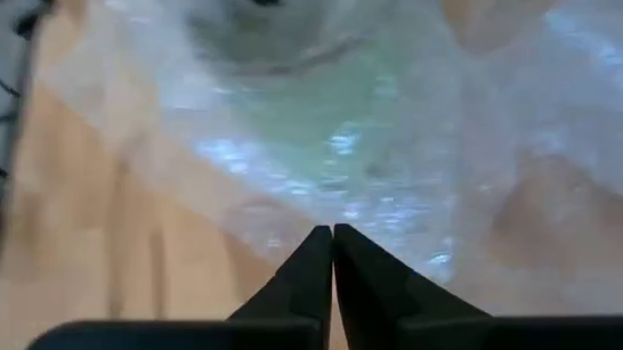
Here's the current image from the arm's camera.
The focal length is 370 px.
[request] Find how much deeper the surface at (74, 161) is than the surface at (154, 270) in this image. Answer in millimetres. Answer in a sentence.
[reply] The surface at (74, 161) is 70 mm farther back.
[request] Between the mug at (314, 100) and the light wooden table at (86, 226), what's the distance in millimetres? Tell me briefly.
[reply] About 184 mm.
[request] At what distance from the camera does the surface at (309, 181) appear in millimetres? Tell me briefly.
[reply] Around 222 mm.
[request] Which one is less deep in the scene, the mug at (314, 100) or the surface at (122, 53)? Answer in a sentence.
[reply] That's the mug at (314, 100).
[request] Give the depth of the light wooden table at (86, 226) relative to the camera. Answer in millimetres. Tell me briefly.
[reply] 256 mm or so.
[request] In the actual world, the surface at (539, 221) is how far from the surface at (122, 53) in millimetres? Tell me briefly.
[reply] Best guess: 360 mm.
